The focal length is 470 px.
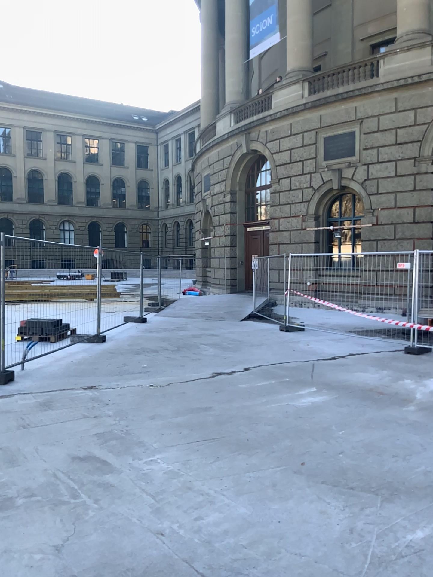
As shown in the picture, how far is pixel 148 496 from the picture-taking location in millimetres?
3168

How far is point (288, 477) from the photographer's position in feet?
11.4

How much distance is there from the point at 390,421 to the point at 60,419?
129 inches

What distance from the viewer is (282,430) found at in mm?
4492

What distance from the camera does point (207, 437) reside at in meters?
4.28

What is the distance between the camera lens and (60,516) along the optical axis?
2.90 metres

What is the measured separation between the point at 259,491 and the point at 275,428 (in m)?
1.31

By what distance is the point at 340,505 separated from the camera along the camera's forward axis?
3.11 metres

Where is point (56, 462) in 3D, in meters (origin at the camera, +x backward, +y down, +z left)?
(-3.68, 1.40, 1.24)

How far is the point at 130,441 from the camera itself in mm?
4137

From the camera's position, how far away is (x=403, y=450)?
3996mm

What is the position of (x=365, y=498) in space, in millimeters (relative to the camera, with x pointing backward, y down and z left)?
(-3201, 1462, -1014)

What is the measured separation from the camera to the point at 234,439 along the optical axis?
13.9ft

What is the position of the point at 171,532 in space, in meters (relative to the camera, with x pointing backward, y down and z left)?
(-2.75, 1.45, 0.26)
